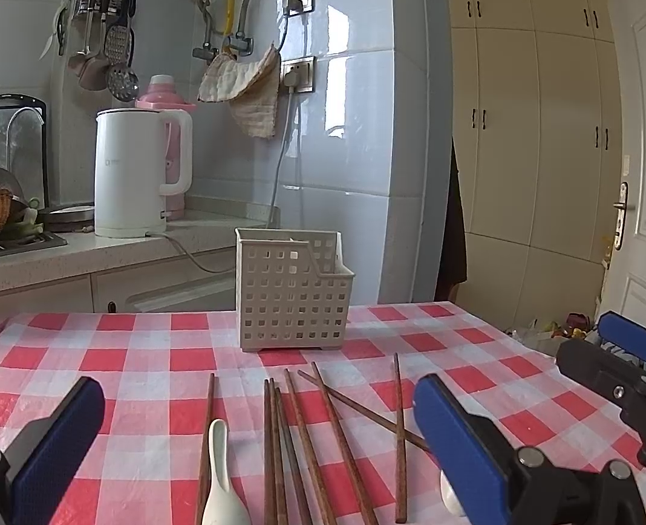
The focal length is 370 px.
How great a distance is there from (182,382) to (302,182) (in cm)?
57.1

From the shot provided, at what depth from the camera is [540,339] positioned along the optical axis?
158.5 centimetres

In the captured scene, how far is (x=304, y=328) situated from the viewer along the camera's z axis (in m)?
0.48

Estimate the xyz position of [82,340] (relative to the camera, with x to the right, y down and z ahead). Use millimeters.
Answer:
(-316, 104, 415)

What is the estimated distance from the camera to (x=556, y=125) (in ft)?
6.18

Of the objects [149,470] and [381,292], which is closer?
[149,470]

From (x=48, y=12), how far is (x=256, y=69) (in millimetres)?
713

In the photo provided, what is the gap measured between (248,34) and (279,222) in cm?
51.6

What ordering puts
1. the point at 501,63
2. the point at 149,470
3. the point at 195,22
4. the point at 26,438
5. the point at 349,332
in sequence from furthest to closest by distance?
the point at 501,63 > the point at 195,22 > the point at 349,332 > the point at 149,470 > the point at 26,438

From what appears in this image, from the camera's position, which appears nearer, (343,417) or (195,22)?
(343,417)

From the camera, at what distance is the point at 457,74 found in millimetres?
2173

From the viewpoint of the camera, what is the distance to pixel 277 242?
432 mm

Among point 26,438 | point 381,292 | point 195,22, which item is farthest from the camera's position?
point 195,22

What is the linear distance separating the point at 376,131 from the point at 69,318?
0.65 m

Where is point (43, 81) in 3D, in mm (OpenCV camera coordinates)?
(-792, -555, 776)

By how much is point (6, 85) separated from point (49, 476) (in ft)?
3.85

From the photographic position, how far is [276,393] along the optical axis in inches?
14.71

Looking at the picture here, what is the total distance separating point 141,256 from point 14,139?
640 millimetres

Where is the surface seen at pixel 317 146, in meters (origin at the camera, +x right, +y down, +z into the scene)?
(-0.006, -0.255, 0.796)

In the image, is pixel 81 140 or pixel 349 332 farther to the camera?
pixel 81 140

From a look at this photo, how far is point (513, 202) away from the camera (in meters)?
2.15

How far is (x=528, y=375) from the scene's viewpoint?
1.506 feet

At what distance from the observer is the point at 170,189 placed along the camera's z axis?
2.170 ft
